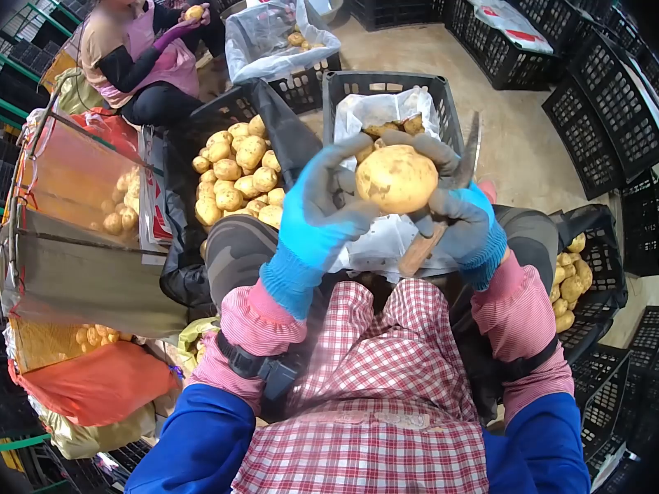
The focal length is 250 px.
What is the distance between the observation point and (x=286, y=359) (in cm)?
27.9

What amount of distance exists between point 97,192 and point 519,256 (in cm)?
118.6

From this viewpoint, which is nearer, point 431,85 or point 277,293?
point 277,293

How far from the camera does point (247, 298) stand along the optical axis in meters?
0.277

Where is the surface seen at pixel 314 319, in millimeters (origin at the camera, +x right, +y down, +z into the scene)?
(-22, 113, 384)

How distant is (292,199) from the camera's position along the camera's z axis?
236 millimetres

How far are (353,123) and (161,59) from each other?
30.14 inches

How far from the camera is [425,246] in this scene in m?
0.271

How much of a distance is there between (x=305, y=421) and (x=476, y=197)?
28.7 cm

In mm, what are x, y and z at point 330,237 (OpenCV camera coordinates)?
(1, -8, 220)

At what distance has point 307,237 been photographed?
230mm

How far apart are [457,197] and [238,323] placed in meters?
0.268

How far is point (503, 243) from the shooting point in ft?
0.763

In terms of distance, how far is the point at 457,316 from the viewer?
1.200ft

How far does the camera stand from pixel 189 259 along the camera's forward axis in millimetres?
544

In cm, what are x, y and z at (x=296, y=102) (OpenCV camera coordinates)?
(-11.3, -51.0, 78.3)

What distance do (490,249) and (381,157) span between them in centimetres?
15.5

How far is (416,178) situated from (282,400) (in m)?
0.358

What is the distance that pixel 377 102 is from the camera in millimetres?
578

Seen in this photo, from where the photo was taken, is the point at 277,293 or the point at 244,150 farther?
the point at 244,150
